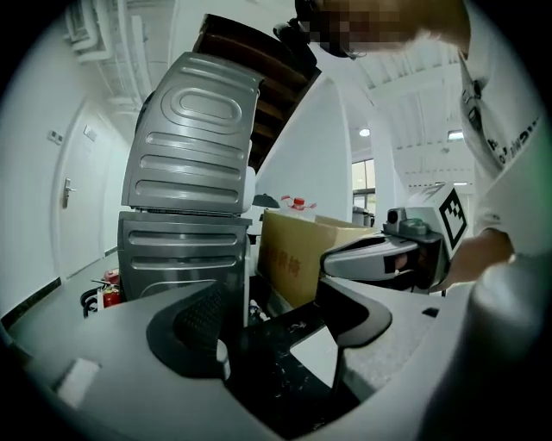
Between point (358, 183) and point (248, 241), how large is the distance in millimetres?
6392

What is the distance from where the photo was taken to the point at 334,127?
1.001 m

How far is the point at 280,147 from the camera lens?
170.6cm

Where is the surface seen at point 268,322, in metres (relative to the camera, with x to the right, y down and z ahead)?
(-0.023, 0.306, 0.328)

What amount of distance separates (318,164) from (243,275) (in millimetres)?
1145

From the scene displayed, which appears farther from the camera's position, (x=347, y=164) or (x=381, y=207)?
(x=381, y=207)

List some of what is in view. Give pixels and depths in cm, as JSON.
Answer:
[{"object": "ribbed metal panels", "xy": [190, 171], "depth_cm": 40.9}]

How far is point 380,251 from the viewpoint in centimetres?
10.8

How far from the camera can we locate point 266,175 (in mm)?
1985

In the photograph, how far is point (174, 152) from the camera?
1.207ft

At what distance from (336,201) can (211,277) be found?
1011 mm

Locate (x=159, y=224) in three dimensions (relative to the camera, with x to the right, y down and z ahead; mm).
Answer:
(-404, 16, 361)

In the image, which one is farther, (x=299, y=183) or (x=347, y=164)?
(x=299, y=183)

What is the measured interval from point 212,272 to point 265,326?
0.296 metres

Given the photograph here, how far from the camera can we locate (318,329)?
299 millimetres

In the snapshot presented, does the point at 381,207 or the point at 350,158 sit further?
the point at 381,207

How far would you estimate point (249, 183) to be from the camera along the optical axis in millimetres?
580

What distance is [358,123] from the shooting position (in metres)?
2.660
